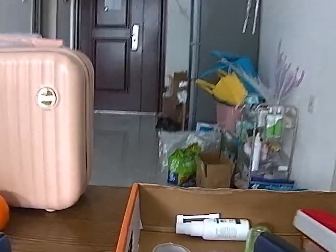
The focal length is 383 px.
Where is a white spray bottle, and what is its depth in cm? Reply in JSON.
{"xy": [212, 225], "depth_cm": 48.6}
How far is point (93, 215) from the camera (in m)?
0.558
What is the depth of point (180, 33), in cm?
460.8
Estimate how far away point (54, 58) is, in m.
0.489
